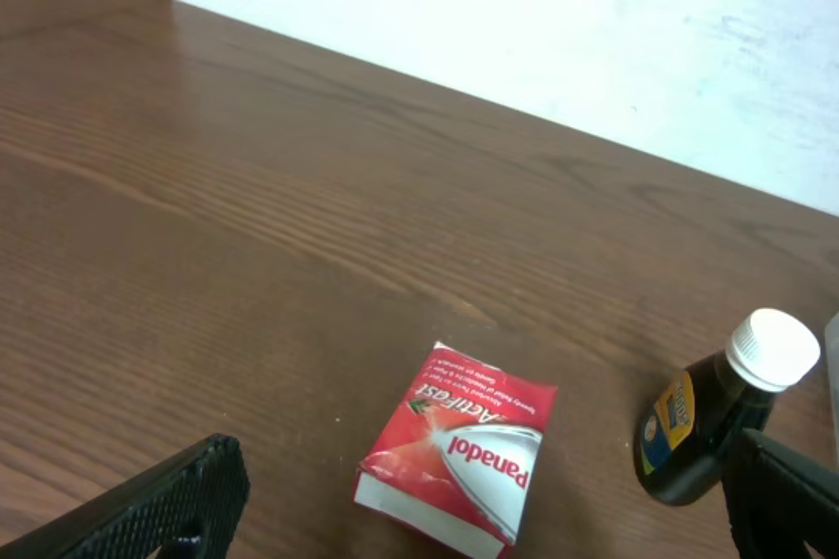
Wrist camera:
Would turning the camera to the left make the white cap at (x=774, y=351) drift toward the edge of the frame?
yes
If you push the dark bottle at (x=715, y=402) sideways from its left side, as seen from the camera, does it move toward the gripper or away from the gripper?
away from the gripper
